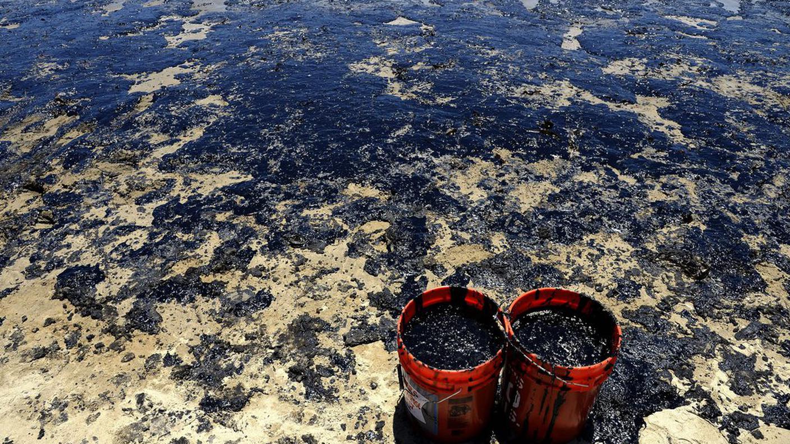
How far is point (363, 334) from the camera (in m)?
4.383
